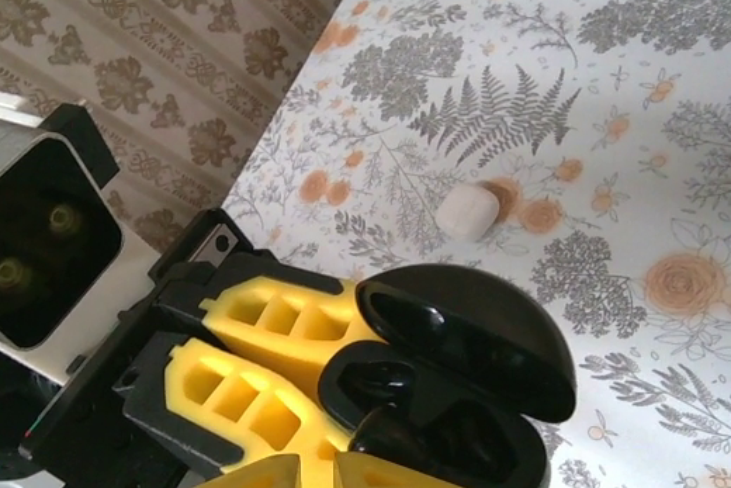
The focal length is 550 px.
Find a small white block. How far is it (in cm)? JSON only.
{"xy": [467, 213], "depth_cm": 42.7}
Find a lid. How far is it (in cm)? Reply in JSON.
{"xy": [461, 318], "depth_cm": 10.4}
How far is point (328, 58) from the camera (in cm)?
66.9
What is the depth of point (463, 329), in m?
0.10
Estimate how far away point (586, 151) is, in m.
0.40
